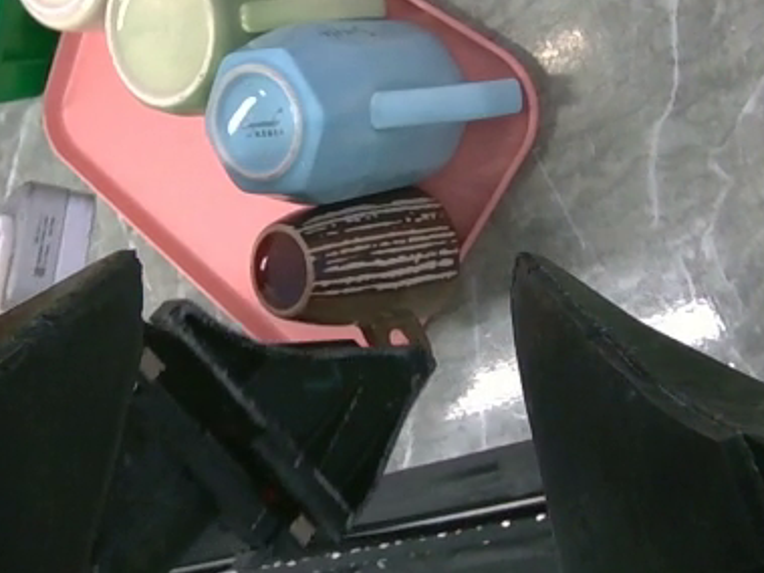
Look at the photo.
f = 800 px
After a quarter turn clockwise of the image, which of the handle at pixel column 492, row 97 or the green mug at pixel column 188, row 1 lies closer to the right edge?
The green mug.

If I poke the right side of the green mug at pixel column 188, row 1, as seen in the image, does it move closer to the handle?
No.

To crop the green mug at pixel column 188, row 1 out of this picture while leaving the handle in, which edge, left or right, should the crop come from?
Left.

